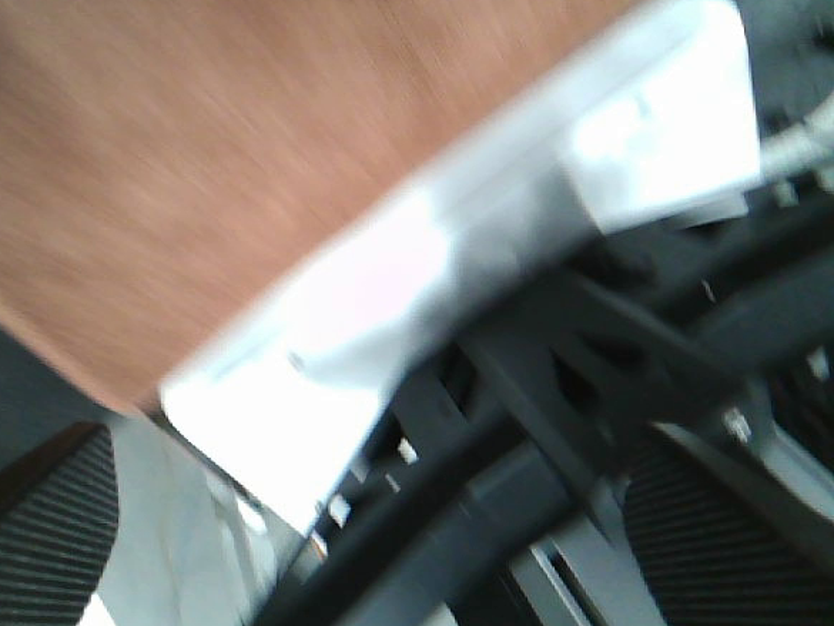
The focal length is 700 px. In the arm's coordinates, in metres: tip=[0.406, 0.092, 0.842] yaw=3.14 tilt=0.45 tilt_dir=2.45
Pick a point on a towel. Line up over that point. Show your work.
Towel: at (206, 149)
Where the gripper would land: (244, 193)
Gap right in the picture ~ -0.009 m
Gap up in the picture ~ 0.015 m
Picture right, in the arm's axes = (cos(yaw), sin(yaw)) = (cos(3.14), sin(3.14)) = (-1.000, 0.002)
Picture up, in the arm's axes = (-sin(yaw), cos(yaw)) = (-0.002, -1.000)
Move = gap right * picture right + gap up * picture up = -0.009 * (-1.000, 0.002) + 0.015 * (-0.002, -1.000) = (0.009, -0.015) m
New position = tip + move = (0.406, 0.092) + (0.009, -0.015) = (0.415, 0.077) m
Distance to move = sqrt(0.009**2 + (-0.015)**2) = 0.017 m
Lined up before moving (within 0.02 m)? 0.017 < 0.02, so yes
